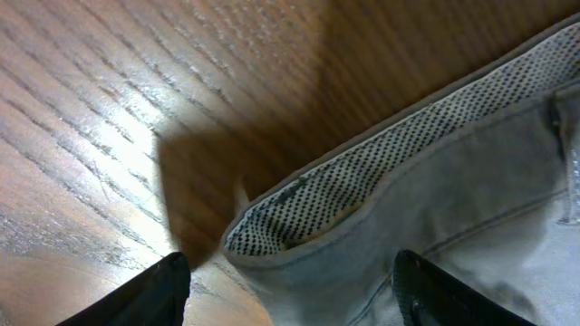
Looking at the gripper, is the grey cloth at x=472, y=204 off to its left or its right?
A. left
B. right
B.
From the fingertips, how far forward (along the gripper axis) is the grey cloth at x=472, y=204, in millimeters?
12 mm
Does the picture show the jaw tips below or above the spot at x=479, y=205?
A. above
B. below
B.
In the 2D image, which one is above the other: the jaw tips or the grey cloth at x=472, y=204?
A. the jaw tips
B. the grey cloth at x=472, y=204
B.
